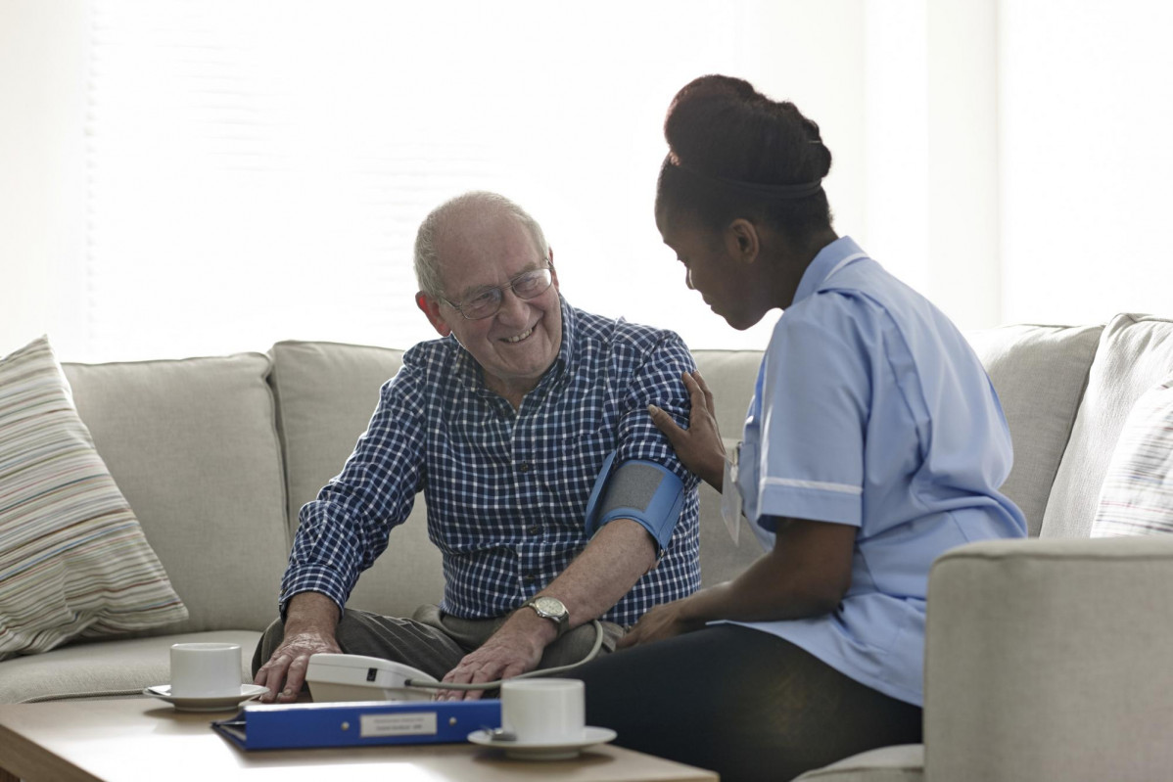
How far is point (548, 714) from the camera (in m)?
4.151
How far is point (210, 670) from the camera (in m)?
4.588
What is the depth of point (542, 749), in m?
4.154
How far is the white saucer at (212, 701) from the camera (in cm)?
458.1
